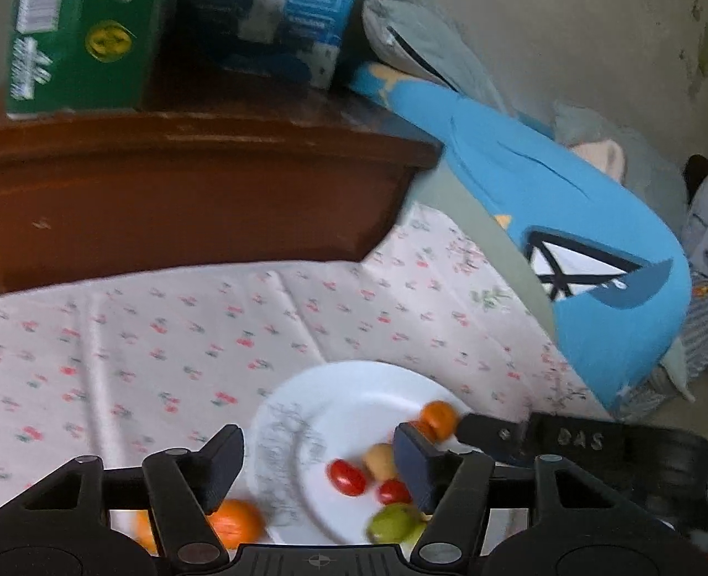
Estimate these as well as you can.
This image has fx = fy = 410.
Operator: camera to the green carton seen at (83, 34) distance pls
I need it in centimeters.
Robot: Approximately 20.9 cm.
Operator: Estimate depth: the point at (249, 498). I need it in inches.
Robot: Around 9.4 in.
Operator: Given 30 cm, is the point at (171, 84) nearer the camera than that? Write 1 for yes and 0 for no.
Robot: 0
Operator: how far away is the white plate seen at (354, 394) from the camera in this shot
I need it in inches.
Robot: Estimated at 13.1 in.
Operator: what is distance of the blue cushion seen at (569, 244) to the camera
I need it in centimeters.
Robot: 32.1 cm or so.
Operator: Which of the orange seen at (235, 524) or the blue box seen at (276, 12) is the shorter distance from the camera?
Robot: The orange, by the look of it.
